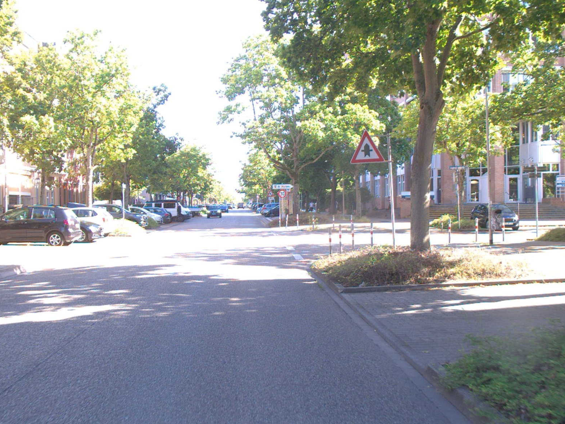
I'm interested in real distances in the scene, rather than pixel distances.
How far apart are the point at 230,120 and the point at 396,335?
109 ft

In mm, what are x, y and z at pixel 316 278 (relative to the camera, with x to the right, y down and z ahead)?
(713, 1357, 12473)

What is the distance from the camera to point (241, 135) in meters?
45.1

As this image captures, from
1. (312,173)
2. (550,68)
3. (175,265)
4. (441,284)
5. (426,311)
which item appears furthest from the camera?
(312,173)

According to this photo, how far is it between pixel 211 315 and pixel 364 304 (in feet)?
7.79

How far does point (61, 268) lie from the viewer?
52.3ft

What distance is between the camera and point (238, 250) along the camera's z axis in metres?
19.8

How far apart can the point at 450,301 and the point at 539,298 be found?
1.36 m

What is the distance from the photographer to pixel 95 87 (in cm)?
3272

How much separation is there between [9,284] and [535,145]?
143 ft

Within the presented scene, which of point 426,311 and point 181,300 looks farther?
point 181,300

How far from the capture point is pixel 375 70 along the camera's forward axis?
1611cm

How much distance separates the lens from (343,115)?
133ft

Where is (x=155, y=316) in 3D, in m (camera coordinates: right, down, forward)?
(-1.79, 1.40, 8.20)

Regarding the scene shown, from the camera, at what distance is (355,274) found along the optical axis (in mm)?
11263

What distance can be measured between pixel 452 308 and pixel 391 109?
3921 centimetres

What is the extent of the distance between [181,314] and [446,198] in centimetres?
4306

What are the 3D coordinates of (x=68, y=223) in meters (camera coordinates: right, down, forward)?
(-8.51, 0.44, 23.09)

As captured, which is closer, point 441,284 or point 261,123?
point 441,284

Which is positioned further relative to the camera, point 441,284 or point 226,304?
point 441,284

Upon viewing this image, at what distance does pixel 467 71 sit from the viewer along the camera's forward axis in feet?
44.5

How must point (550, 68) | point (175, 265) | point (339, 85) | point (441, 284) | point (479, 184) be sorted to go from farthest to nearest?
point (479, 184)
point (550, 68)
point (339, 85)
point (175, 265)
point (441, 284)

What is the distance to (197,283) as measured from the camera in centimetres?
1162
